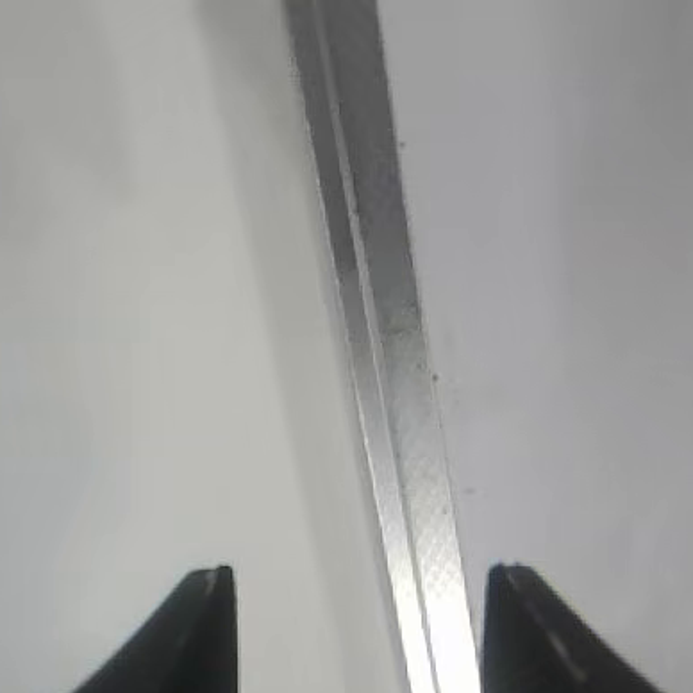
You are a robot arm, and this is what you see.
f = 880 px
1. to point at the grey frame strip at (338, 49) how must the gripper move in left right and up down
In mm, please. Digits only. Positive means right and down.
[-5, -78]
